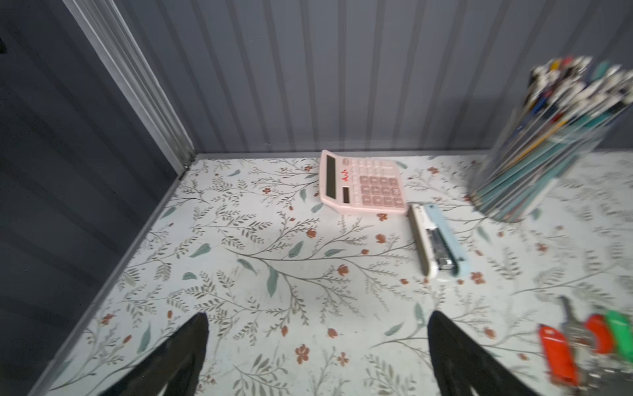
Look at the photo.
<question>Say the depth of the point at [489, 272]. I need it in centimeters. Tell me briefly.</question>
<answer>Around 28.9 cm.</answer>
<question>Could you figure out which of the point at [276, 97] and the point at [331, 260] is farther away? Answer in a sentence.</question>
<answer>The point at [276, 97] is the more distant one.</answer>
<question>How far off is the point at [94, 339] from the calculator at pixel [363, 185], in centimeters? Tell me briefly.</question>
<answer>About 41.4 cm.</answer>
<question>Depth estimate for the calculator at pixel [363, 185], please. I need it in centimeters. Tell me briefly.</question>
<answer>37.4 cm from the camera.</answer>
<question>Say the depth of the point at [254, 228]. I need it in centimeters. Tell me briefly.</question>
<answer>Close to 36.8 cm.</answer>
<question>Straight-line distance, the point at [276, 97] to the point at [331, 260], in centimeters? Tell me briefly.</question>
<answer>Approximately 31.0 cm.</answer>
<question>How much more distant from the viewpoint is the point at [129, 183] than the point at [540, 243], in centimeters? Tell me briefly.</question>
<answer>Close to 11.4 cm.</answer>
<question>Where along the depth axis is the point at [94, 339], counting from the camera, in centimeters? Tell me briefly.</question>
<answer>Looks like 27.9 cm.</answer>
